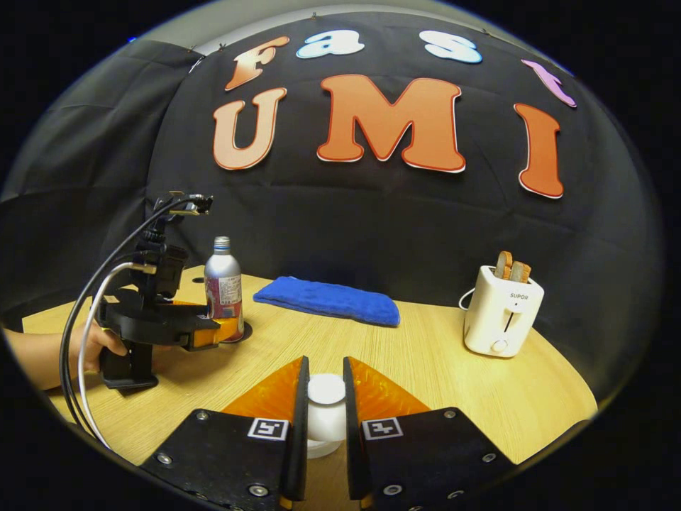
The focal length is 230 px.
**When you look at this picture and think about how far things are from the camera, which would you say is nearer, the tabletop @ x=434, y=355 or the blue cloth @ x=328, y=301?**
Of the tabletop @ x=434, y=355 and the blue cloth @ x=328, y=301, nearest the camera position is the tabletop.

**Could you check if the toaster @ x=502, y=319 is closer to the camera than 200 millimeters?**
no

**Is the spot at pixel x=465, y=207 at a shallower depth than the spot at pixel x=257, y=405?**
no

**Is the distance from the camera to the spot at pixel x=358, y=412 greater than the distance to the spot at pixel x=220, y=255?**
no

**Which one's further back, the spot at pixel x=247, y=238 or the spot at pixel x=441, y=397?**
From the camera's viewpoint, the farther of the spot at pixel x=247, y=238 and the spot at pixel x=441, y=397 is the spot at pixel x=247, y=238.

**What's the z-distance of the spot at pixel x=329, y=115 from the camera, in mm?**
The distance from the camera to the spot at pixel x=329, y=115 is 498 millimeters.

